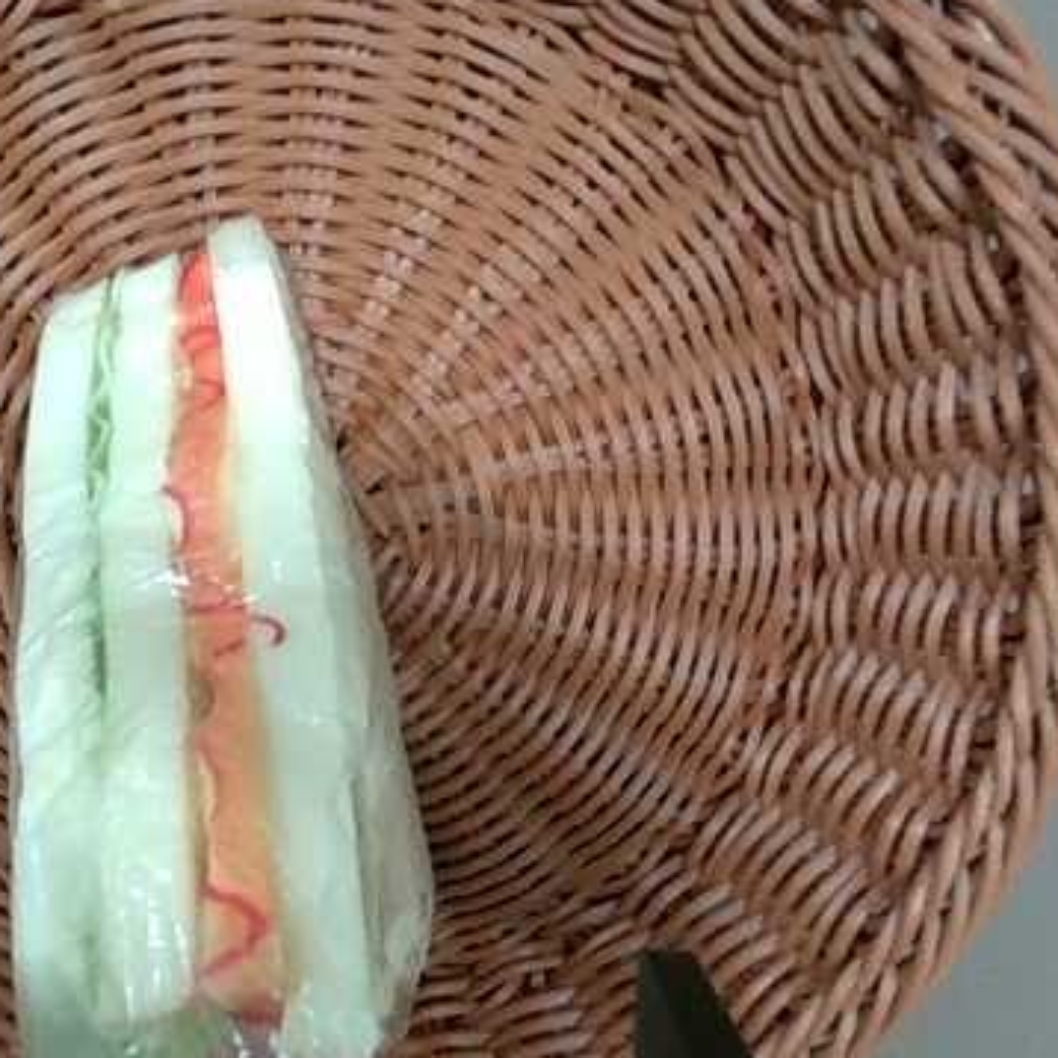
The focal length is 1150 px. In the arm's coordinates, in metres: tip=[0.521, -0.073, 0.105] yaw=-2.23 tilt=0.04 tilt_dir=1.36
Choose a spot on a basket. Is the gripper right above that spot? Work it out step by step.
Basket: pixel (669, 193)
Where the gripper would land: (307, 967)
Error right in the image ≈ 0.065 m
Error up in the image ≈ 0.119 m
Image right, in the arm's axes = (cos(yaw), sin(yaw)) = (cos(-2.23), sin(-2.23)) = (-0.612, -0.790)
Image up, in the arm's axes = (-sin(yaw), cos(yaw)) = (0.790, -0.612)
Move = error right × image right + error up × image up = 0.065 × (-0.612, -0.790) + 0.119 × (0.790, -0.612) = (0.054, -0.124) m
New position = tip + move = (0.521, -0.073) + (0.054, -0.124) = (0.575, -0.197) m
Distance to move = √(0.054² + (-0.124)²) = 0.135 m
Lined up (within 0.02 m)? 0.135 ≥ 0.02, so no
